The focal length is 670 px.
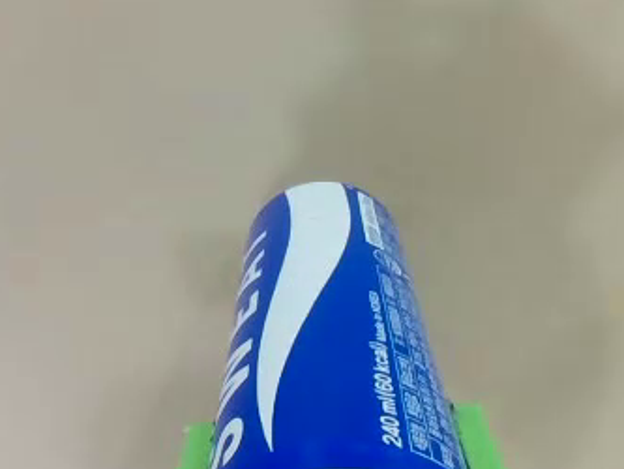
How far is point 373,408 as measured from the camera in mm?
115

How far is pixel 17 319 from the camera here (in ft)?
0.884

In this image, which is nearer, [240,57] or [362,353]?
[362,353]

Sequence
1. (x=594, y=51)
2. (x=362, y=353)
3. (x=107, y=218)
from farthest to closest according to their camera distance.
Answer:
(x=107, y=218) > (x=594, y=51) > (x=362, y=353)

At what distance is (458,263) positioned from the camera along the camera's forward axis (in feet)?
0.833

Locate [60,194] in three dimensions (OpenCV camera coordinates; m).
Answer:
(-0.099, -0.016, 0.256)

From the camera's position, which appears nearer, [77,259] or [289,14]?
[289,14]

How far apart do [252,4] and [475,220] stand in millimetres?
115

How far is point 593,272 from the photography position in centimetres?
25.2

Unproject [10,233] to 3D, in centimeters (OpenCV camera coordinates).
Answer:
(-12.4, -0.1, 26.1)

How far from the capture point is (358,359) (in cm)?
12.7

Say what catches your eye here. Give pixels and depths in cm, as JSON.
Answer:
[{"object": "blue can", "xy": [328, 361], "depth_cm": 12.6}]

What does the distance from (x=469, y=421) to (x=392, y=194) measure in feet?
0.415

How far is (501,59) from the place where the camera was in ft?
0.773

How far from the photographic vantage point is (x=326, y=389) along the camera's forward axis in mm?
119

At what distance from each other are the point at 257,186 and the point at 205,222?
2.5cm

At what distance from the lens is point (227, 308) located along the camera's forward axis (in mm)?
263

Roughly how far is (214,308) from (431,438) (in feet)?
0.525
